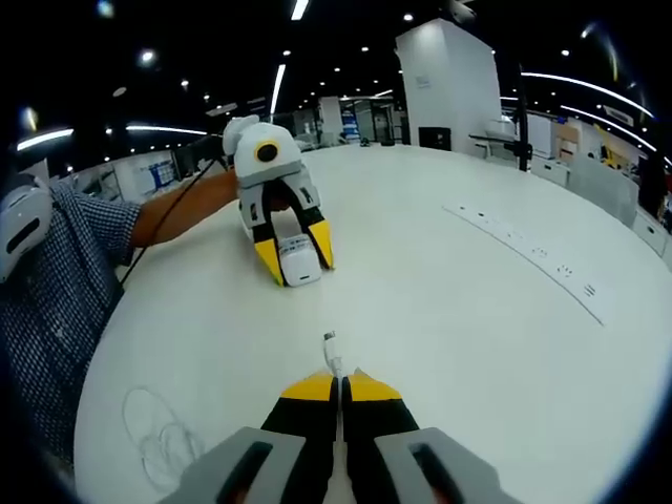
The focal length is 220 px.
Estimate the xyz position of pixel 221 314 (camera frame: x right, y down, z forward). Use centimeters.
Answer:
(-11.4, 4.7, 18.8)

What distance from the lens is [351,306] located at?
0.179m

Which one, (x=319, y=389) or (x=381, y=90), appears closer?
(x=319, y=389)

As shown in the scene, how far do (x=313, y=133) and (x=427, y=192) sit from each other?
630.4 cm

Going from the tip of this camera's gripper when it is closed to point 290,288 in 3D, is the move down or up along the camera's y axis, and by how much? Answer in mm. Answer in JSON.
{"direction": "up", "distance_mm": 34}

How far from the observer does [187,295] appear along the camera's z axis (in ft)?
0.722

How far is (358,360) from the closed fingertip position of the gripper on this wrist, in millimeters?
10

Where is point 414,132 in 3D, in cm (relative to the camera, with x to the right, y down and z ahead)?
(104.4, -186.9, 259.0)

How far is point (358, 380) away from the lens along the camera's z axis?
99 millimetres

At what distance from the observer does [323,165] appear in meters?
0.796

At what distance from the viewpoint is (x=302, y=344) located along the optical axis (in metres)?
0.152

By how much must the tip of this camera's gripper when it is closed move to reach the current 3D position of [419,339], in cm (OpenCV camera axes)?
(4.4, -0.4, 1.3)

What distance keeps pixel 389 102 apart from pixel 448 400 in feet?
22.491

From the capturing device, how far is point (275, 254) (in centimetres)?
20.8

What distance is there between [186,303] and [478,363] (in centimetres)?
28.2

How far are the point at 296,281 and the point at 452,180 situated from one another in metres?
0.458

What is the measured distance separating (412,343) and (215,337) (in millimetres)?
159

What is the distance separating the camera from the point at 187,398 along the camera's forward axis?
0.114 metres

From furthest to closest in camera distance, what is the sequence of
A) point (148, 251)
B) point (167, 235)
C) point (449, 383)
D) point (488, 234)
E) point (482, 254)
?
point (148, 251), point (167, 235), point (488, 234), point (482, 254), point (449, 383)

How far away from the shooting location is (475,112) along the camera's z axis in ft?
5.948

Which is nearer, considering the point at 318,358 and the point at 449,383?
the point at 449,383

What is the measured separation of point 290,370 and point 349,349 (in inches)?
1.68

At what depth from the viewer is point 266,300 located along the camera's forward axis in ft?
0.649

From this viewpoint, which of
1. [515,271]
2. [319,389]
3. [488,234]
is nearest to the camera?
[319,389]

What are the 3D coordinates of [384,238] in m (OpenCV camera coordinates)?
(0.054, -0.032, 0.261)

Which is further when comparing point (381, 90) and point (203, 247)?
point (381, 90)

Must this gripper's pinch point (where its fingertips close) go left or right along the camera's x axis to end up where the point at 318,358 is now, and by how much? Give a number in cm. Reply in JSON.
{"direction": "left", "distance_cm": 2.6}
